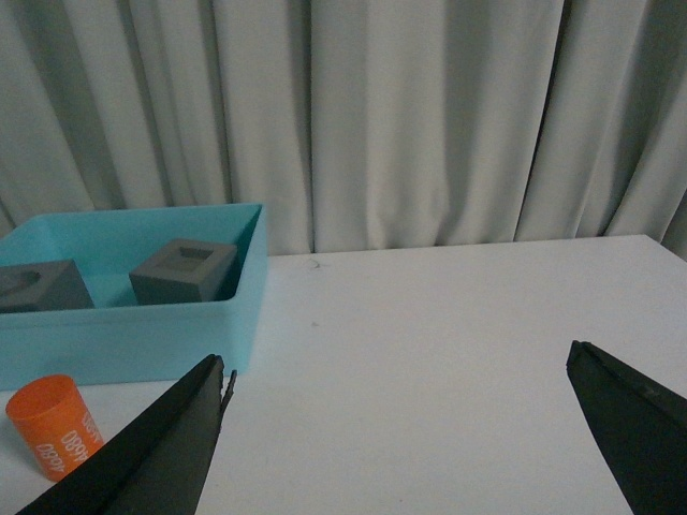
What is the orange cylinder at [53, 424]'s position relative to the fingertips, in the tool frame in cm? Return JSON. Count right and down and forward as positive. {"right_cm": -23.6, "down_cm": 20.6, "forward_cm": 14.7}
